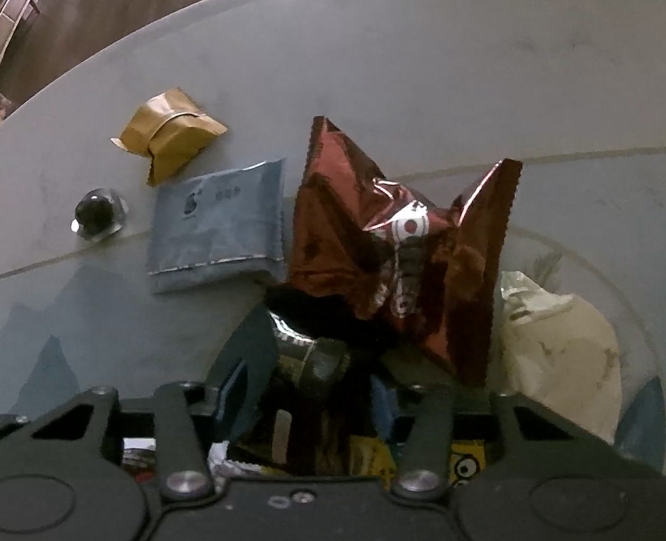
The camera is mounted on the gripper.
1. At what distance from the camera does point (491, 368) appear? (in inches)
Roughly 6.2 in
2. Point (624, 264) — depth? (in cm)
Roughly 15.3 cm
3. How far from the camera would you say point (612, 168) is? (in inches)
Roughly 6.4 in
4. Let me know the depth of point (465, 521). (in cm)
Roughly 4.6 cm
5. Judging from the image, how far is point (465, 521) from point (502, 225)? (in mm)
Roughly 117 mm
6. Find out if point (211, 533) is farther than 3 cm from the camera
Yes
